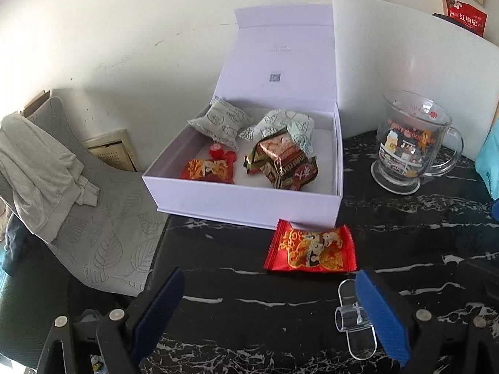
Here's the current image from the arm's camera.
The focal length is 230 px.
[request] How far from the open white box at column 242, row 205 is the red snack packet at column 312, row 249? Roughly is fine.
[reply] Close to 3 inches.
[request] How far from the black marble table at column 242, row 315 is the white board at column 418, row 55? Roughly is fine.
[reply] Close to 18 inches.
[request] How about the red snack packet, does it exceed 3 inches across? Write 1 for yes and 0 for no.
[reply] 0
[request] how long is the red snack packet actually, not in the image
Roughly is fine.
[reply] My estimate is 3 inches.
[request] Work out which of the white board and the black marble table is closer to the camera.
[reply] The black marble table is nearer the lens.
